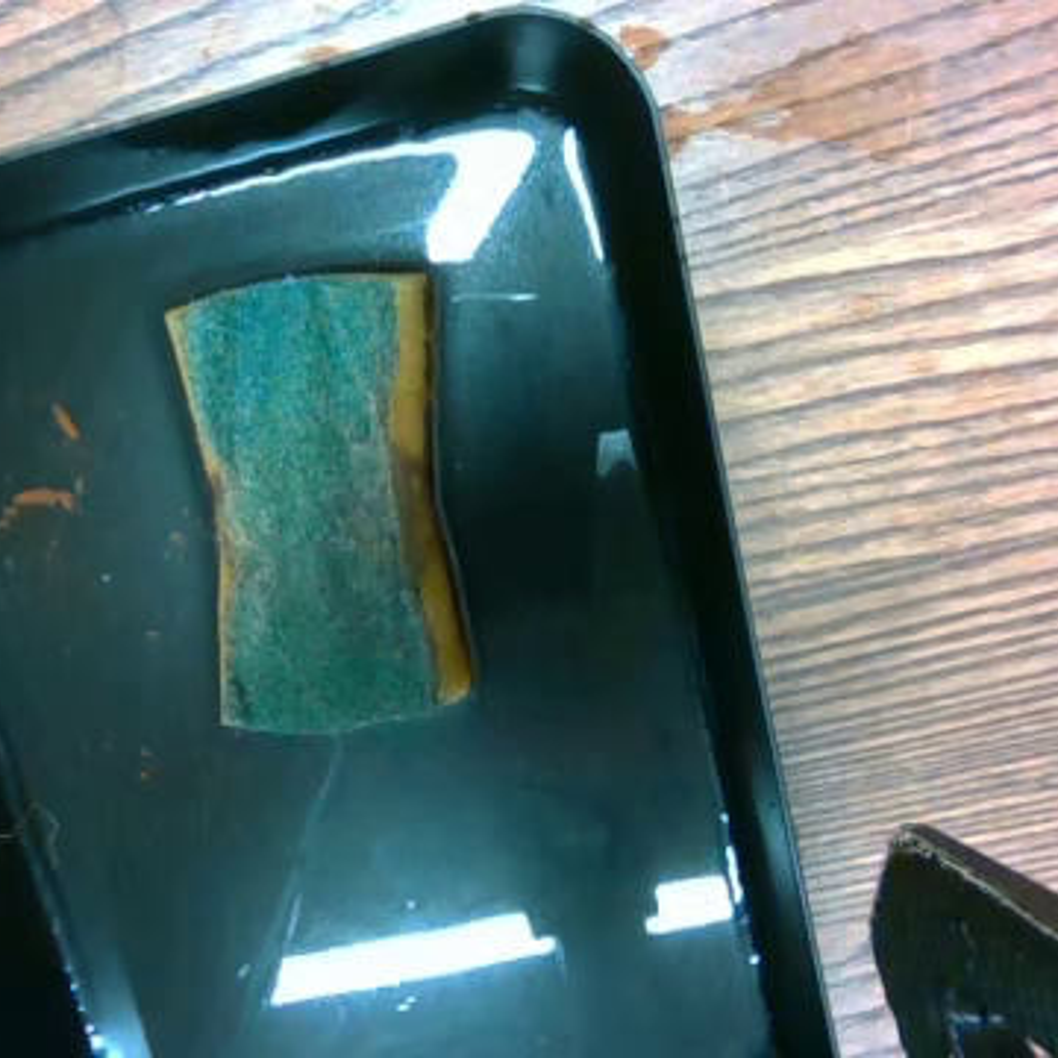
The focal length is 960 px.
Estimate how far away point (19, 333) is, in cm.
22.1
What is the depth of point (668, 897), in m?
0.235
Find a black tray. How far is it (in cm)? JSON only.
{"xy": [218, 853], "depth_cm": 24.2}
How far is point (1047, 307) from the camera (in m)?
0.209
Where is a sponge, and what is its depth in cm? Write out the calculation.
Location: (301, 351)
Opposite edges: (295, 281), (346, 728)
Span in the image = sqrt((346 - 295)**2 + (728 - 281)**2) = 450 px
True span ~ 9.2 cm
Depth = focal length * true span / span in the image = 960 * 9.2 / 450 = 19.6 cm
